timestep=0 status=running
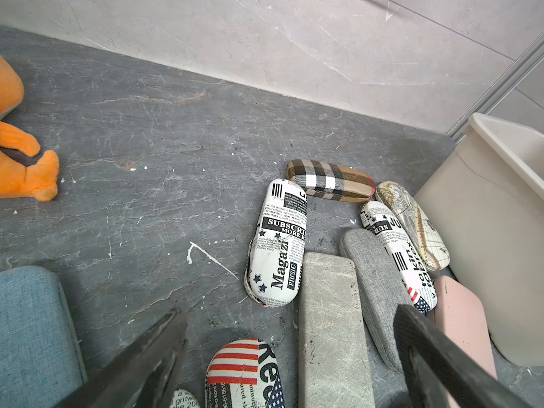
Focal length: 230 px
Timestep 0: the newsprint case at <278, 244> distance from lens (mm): 268
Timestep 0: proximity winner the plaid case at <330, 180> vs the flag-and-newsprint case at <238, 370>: flag-and-newsprint case
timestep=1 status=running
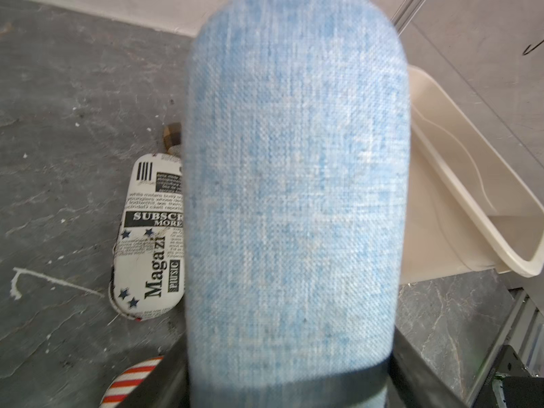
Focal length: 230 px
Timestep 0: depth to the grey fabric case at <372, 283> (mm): 268
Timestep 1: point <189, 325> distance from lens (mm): 70
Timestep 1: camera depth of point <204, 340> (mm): 68
